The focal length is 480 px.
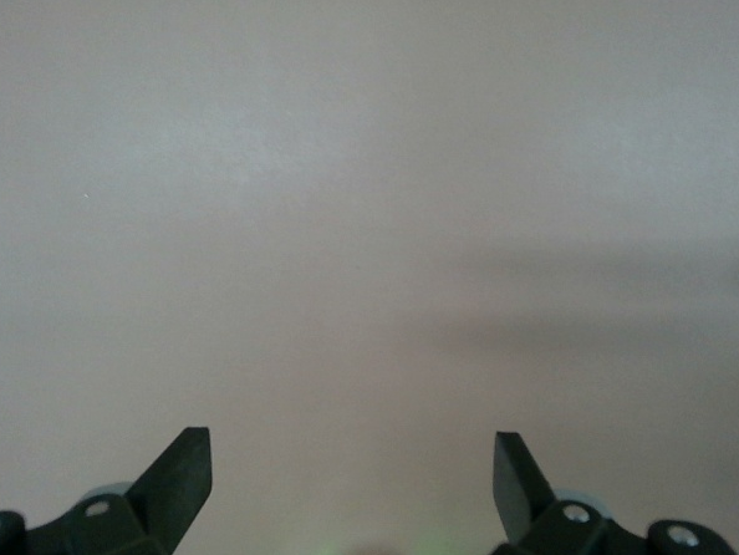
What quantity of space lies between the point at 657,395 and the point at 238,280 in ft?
1.957

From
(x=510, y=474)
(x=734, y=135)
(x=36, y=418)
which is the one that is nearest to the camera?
(x=510, y=474)

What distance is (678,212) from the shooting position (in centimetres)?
61.1

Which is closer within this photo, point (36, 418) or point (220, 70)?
point (220, 70)

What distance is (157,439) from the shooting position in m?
0.692

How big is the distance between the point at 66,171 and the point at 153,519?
2.122 feet

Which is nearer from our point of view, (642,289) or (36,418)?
(642,289)

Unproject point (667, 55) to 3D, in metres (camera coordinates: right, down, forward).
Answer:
(0.368, -0.275, 0.579)

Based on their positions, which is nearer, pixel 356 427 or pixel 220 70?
pixel 220 70

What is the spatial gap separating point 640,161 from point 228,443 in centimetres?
67.4

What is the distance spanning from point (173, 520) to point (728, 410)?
2.538 ft

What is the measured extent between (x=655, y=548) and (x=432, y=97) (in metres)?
0.578

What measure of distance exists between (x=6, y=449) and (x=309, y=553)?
46.0 centimetres

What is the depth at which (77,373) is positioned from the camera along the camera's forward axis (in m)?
0.679

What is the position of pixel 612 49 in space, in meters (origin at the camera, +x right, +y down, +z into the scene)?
(0.300, -0.282, 0.581)

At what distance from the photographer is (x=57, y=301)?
0.662m

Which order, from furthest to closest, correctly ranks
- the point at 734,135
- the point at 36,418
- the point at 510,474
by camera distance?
the point at 36,418, the point at 734,135, the point at 510,474

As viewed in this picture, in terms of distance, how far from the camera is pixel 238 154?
61.9 centimetres

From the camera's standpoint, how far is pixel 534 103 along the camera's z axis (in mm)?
595

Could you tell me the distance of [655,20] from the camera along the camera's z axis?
0.573m

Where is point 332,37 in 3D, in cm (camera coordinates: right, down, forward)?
(-4.5, -29.5, 59.1)

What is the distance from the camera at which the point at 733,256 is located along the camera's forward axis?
619 millimetres

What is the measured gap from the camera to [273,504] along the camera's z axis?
703mm
